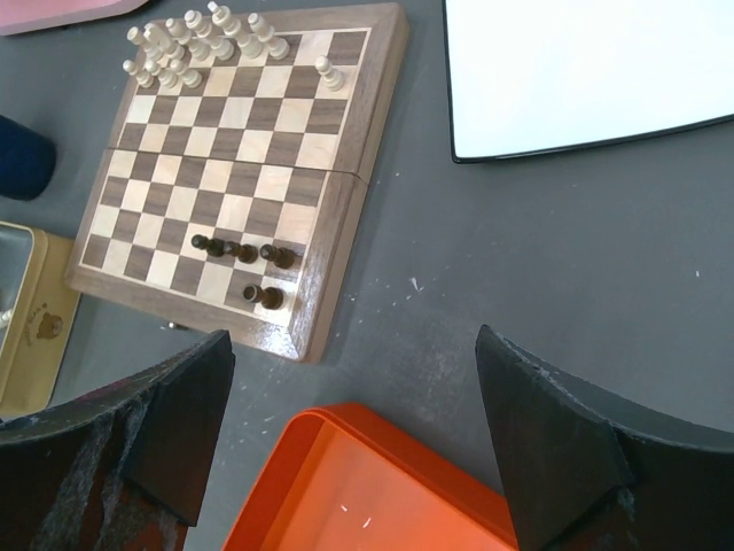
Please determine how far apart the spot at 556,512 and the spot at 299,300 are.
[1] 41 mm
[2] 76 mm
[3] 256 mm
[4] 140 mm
3
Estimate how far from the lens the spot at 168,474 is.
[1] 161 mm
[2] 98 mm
2
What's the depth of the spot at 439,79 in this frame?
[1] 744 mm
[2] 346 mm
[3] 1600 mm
2
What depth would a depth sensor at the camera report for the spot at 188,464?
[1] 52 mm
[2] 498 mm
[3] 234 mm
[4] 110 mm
4
